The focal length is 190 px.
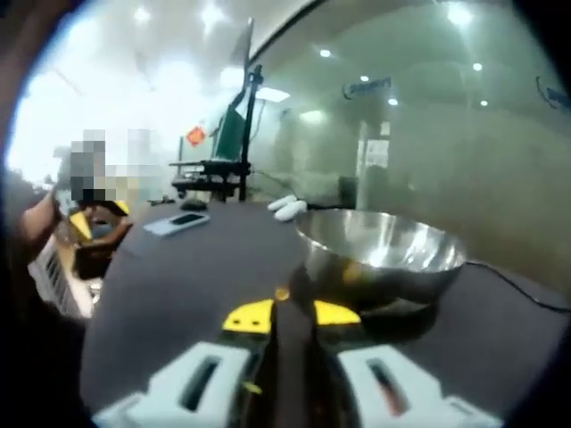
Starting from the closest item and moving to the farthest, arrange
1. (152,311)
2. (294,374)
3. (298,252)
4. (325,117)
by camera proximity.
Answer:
1. (294,374)
2. (152,311)
3. (298,252)
4. (325,117)

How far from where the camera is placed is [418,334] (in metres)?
0.132

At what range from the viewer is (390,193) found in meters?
0.560

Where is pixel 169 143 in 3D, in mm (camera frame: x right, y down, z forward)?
(-2253, -1341, 2702)

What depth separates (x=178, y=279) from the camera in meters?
0.196

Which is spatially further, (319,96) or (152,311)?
(319,96)

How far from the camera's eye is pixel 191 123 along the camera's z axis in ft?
9.116

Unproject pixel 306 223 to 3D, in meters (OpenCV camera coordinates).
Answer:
(0.015, 0.008, 0.221)

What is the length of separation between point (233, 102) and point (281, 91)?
2.033ft

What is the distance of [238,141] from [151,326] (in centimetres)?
89.4

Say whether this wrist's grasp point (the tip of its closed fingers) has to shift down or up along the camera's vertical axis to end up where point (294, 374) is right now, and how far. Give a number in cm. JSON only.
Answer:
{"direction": "down", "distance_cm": 6.1}

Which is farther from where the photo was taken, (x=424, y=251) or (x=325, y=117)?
(x=325, y=117)

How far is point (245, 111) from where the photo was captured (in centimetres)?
81.9

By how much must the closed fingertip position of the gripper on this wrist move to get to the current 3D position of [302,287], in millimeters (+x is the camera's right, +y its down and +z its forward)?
(-1, 33, 95)

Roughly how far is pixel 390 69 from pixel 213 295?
31.57 inches

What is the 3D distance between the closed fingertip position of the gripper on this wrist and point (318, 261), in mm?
25

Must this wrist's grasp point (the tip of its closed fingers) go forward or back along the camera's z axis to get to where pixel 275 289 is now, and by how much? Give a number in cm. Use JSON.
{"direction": "forward", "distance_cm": 8.6}

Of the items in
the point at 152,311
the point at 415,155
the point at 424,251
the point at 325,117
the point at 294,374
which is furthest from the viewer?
the point at 325,117

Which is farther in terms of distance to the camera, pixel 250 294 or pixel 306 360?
pixel 250 294

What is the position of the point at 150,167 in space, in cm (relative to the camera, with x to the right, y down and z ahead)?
(-247.5, -85.4, 248.0)

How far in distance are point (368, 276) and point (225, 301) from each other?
147mm

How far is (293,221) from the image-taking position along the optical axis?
0.540m

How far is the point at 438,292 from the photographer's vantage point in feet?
0.348

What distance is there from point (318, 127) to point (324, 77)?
0.282m

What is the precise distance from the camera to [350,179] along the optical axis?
0.708 metres

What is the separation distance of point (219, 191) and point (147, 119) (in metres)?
2.304

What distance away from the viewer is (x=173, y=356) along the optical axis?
9.3cm
